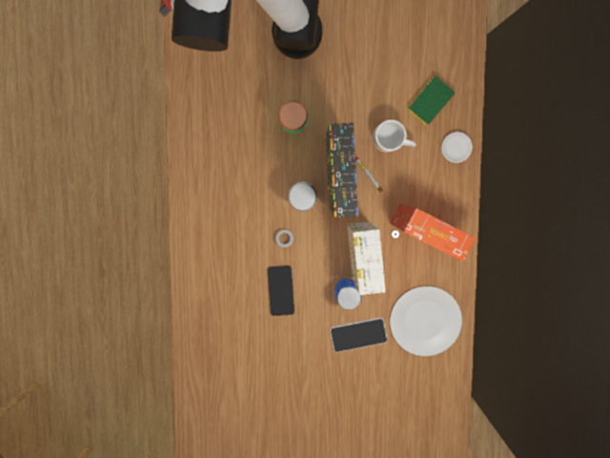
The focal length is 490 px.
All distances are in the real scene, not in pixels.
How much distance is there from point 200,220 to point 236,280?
195 mm

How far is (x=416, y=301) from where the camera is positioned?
4.568 feet

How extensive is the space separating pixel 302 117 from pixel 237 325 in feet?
2.01

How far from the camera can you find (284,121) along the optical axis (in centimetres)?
123.9

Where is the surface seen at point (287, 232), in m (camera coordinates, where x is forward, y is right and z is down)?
(1.361, -0.049, 0.009)

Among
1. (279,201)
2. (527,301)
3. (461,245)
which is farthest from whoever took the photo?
(527,301)

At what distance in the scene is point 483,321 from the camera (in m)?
2.00

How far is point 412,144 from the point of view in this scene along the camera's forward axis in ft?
4.22

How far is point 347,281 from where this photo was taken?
4.395 ft

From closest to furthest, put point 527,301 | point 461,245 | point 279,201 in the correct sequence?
point 461,245
point 279,201
point 527,301

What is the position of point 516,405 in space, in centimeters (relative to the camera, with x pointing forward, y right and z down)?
(168.5, 72.3, 60.5)

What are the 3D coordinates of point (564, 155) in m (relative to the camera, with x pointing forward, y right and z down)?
(1.370, 0.723, -0.206)

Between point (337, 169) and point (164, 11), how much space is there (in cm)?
48.2

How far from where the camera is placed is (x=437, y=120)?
134.2 centimetres

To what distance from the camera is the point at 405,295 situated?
4.524 feet

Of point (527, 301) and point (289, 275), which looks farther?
point (527, 301)

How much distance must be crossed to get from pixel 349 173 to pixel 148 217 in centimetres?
137.0

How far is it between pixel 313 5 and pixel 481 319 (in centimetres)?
142.7

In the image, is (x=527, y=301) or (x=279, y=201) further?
(x=527, y=301)

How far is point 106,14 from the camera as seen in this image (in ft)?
6.86

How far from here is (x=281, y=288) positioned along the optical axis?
139.0cm

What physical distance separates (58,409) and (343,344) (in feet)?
5.29

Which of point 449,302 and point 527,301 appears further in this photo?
point 527,301
